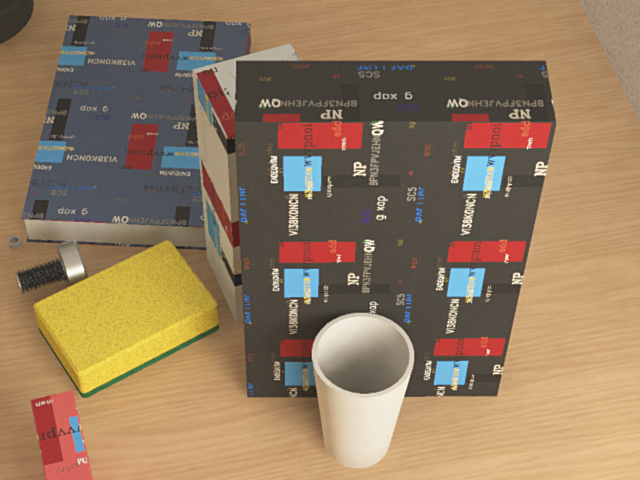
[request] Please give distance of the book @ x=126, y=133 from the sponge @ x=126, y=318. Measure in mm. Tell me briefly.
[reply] Looks like 187 mm.
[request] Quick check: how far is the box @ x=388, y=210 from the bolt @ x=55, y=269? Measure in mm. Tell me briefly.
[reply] Roughly 314 mm.
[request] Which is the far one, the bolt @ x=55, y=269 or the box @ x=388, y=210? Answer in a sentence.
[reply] The bolt is deeper.
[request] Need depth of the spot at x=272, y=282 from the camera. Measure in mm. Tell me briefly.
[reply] Approximately 877 mm.
